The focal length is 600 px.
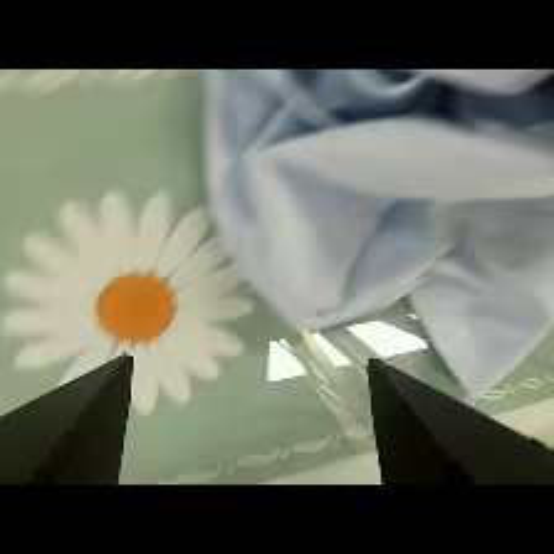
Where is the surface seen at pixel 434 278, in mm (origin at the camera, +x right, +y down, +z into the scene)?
(106, -5, 357)

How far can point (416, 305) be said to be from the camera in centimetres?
35.9

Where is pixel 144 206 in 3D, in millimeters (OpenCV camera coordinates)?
(-52, -37, 274)

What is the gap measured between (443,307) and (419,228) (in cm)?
5.9

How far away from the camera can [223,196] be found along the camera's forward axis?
0.288 meters

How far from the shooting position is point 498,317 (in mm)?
390

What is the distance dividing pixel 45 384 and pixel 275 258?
12.9 cm

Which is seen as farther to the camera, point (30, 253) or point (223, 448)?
point (223, 448)

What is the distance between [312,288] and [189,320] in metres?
0.071

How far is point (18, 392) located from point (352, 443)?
8.08 inches

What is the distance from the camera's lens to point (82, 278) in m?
0.274

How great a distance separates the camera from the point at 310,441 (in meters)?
0.364

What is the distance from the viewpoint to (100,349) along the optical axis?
288 millimetres

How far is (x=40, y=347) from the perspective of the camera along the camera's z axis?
27.6 centimetres

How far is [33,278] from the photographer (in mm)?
265

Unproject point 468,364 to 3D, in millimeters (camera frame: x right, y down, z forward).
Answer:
(138, 51, 390)

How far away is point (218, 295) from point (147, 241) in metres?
0.048

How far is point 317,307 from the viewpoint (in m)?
0.325

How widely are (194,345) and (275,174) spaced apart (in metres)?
0.097
